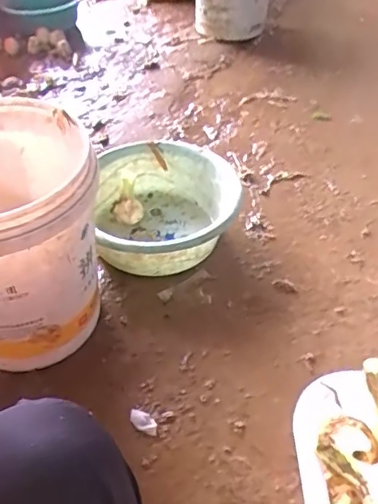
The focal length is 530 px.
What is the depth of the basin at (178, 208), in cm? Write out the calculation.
Opposite edges: (95, 202), (241, 202)
Physical size ≈ 30.1 cm
Size in the image = 241 - 95 = 146 px
Depth = focal length * physical size / size in the image = 530 * 30.1 / 146 = 109.3 cm
